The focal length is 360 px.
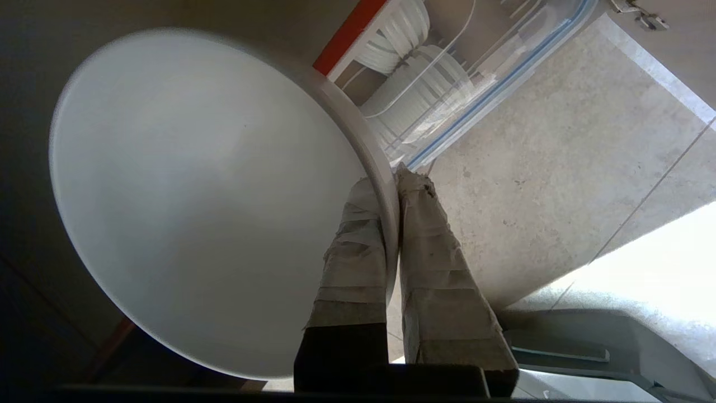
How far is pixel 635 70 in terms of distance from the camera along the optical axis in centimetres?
52.7

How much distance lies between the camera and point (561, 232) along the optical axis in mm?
651

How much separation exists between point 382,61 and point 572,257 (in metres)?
0.53

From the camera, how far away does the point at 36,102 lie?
10.43 inches

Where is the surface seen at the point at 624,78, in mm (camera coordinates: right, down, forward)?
(403, -192, 535)

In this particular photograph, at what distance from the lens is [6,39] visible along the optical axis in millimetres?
250

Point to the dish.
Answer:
(196, 196)

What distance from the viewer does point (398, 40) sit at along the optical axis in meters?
0.36

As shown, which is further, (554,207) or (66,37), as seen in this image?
(554,207)

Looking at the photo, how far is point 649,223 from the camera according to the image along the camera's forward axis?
0.59 metres

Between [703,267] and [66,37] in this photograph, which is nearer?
[66,37]

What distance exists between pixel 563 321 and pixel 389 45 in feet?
2.05

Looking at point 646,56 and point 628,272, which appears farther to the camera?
point 628,272

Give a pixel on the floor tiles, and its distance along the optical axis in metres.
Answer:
(531, 184), 0.642 metres

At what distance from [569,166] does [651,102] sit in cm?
14.3

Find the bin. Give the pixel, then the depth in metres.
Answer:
(448, 73), 0.353 metres

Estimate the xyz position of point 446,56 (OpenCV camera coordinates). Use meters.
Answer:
(0.087, -0.147, 0.355)

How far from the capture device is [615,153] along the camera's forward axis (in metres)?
0.57

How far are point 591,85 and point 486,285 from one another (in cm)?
41.8

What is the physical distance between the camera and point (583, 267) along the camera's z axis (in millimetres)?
660
